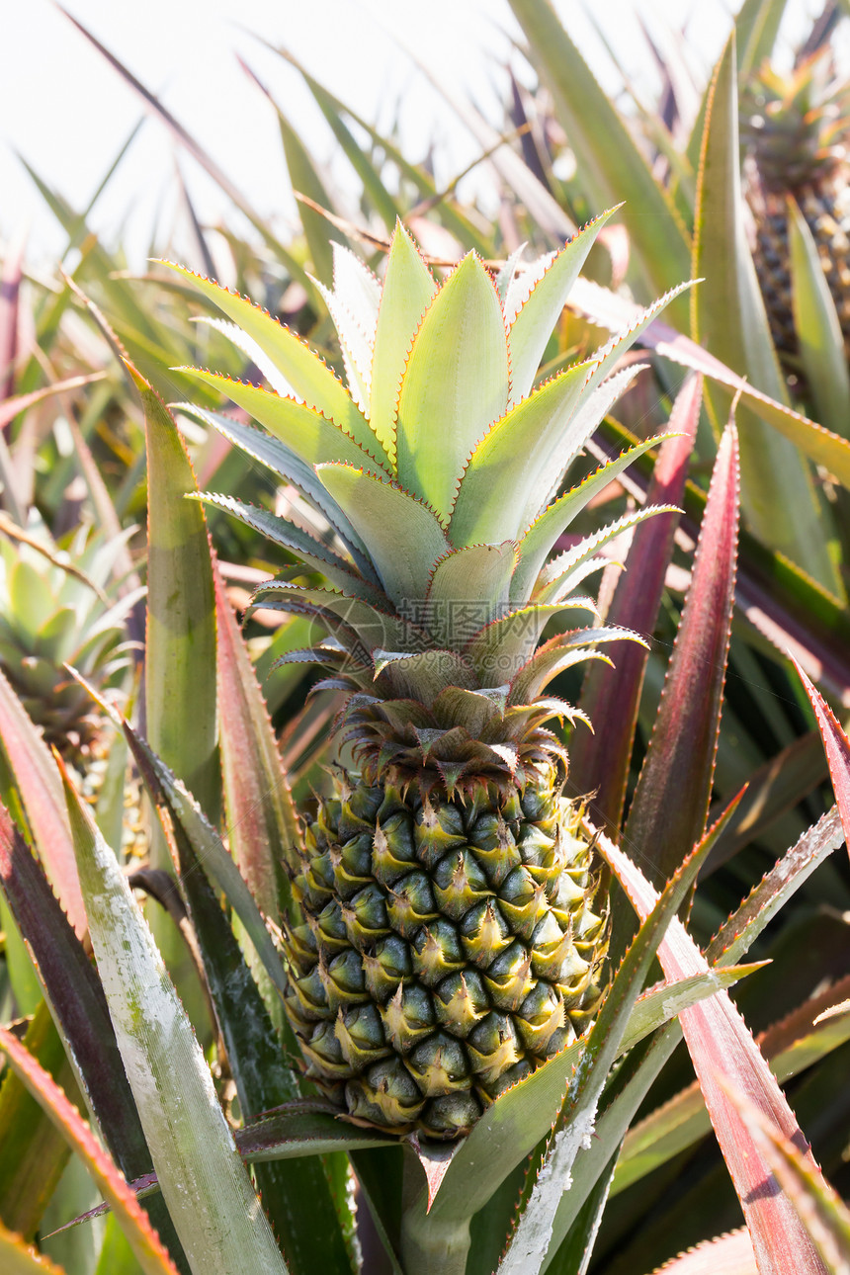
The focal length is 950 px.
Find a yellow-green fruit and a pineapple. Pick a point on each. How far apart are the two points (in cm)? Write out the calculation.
Yellow-green fruit: pixel (443, 948), depth ≈ 30.8 cm
Pineapple: pixel (435, 673), depth ≈ 32.1 cm
Difference across the image ≈ 8.8 cm
Depth difference = 32.1 − 30.8 = 1.3 cm
Straight-line distance = √(difference across the image² + depth difference²) = √(8.8² + 1.3²) = 8.9 cm
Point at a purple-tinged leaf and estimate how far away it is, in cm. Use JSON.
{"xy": [635, 614], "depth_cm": 43.1}
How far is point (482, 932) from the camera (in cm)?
30.7
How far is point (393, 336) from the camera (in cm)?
32.5
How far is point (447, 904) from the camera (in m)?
0.312
